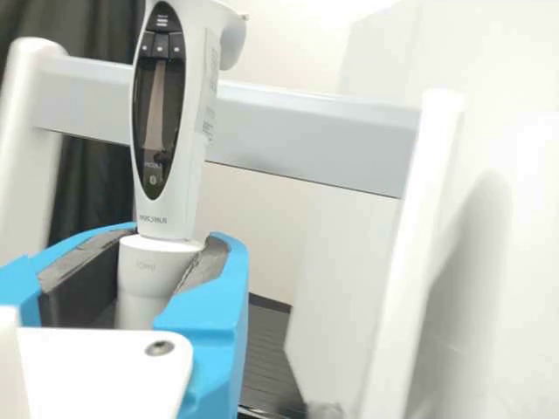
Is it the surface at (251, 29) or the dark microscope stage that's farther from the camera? no dark microscope stage in view
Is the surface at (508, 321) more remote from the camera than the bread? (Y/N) can't see any bread
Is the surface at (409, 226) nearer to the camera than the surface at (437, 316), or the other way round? the surface at (409, 226)
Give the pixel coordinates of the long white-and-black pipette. (165, 114)
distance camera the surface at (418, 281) 0.201 meters
